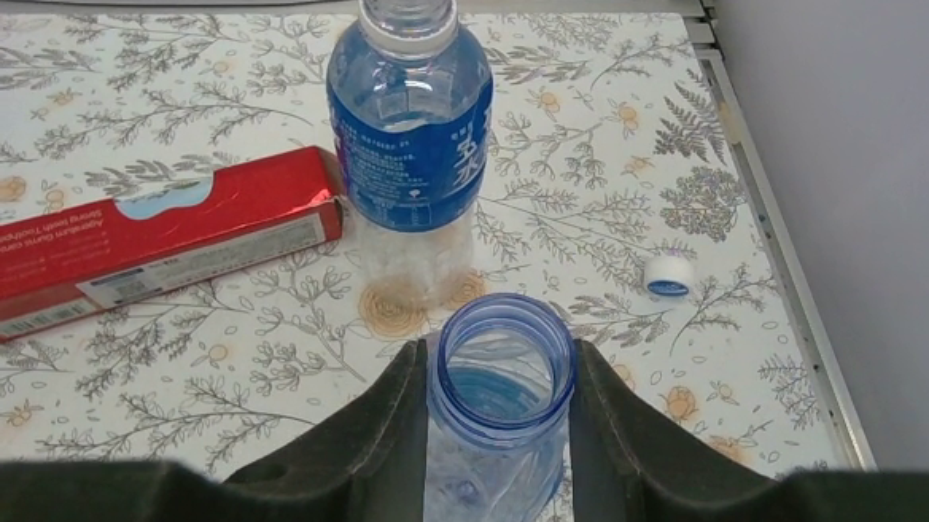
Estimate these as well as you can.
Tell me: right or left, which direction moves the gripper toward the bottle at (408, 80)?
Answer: Left.
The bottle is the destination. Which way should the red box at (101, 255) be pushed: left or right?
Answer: Right.
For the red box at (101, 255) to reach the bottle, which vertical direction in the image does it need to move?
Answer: Up.
